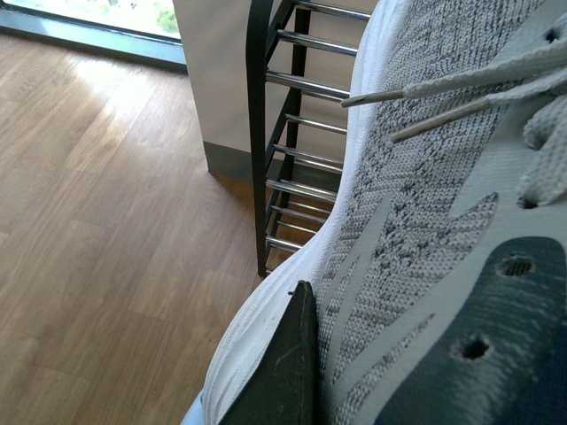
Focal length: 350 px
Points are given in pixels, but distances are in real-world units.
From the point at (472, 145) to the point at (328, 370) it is 0.054 meters.
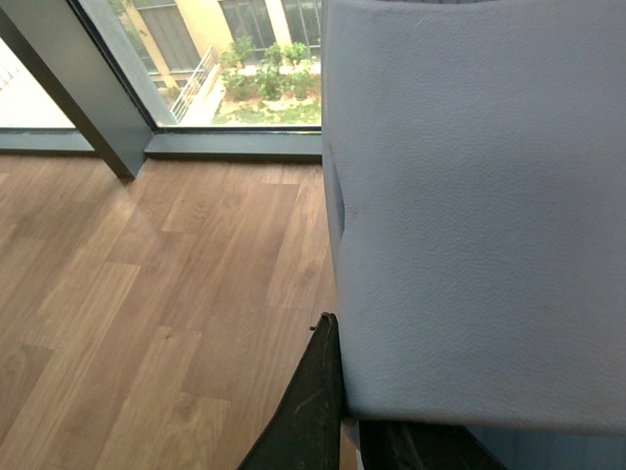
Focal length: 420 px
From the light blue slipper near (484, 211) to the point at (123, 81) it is 1.247 meters.
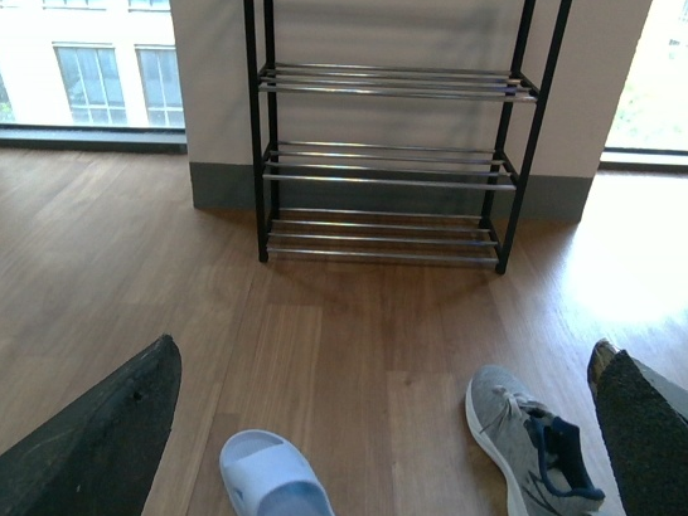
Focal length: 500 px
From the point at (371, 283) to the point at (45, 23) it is 1.506 meters.
